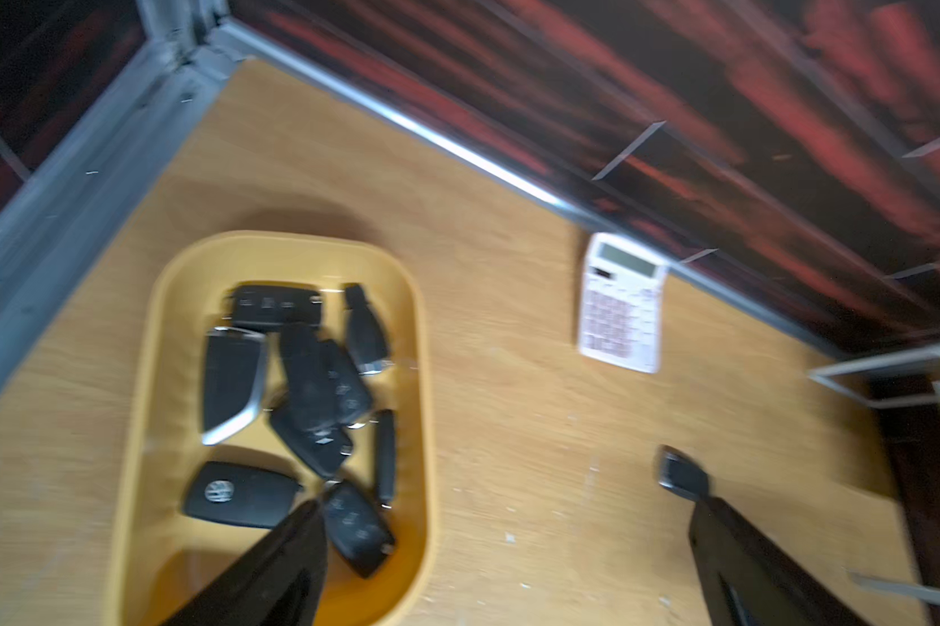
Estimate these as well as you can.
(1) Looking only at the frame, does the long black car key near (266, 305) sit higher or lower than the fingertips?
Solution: higher
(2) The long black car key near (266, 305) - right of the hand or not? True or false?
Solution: false
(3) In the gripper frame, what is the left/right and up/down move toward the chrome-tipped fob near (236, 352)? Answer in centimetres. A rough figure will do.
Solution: 20 to the left; 7 down
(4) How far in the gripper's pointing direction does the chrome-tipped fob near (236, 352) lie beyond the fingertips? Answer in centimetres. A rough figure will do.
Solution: 18
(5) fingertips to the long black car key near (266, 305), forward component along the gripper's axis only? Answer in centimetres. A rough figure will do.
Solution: 21
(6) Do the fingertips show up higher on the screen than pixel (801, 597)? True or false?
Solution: true
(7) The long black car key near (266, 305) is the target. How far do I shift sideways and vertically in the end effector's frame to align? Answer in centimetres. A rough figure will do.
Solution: 19 to the left; 5 down
